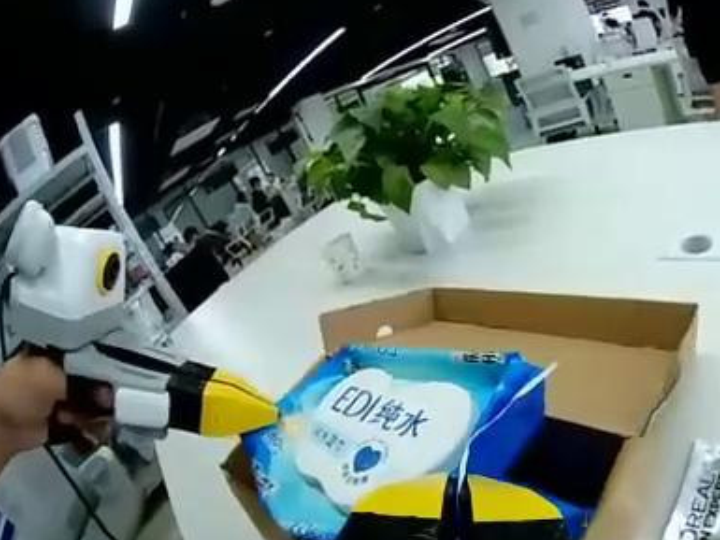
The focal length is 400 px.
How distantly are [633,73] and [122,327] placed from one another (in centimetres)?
317.1

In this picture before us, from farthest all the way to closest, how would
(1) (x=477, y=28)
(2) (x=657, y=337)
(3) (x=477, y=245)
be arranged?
(1) (x=477, y=28), (3) (x=477, y=245), (2) (x=657, y=337)

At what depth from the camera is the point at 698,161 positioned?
0.481 meters

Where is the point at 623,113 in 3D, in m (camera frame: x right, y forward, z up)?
(1.909, 2.329, 1.248)

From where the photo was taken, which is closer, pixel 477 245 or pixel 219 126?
pixel 477 245

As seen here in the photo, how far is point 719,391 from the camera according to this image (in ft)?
0.618

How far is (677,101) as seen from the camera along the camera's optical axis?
2.169 metres

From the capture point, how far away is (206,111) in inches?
199.04

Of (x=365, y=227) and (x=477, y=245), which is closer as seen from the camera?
(x=477, y=245)

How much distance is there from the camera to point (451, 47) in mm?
5272

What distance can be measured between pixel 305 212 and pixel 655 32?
5.481m

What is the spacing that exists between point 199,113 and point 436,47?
361.5 cm

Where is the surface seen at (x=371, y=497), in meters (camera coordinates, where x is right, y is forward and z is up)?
(0.000, 0.087, -0.056)

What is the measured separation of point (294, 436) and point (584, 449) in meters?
0.156

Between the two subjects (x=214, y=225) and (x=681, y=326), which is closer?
(x=681, y=326)

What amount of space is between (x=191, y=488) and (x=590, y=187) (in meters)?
0.812

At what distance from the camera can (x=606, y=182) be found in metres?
0.599

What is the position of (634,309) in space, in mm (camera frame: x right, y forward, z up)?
(219, 262, -31)

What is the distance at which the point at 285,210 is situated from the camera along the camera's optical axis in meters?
5.827

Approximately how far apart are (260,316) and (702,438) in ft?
2.949

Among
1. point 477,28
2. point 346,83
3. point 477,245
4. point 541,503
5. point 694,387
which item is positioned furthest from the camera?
point 346,83

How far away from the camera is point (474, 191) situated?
930 millimetres

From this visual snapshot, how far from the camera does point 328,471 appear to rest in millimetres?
165
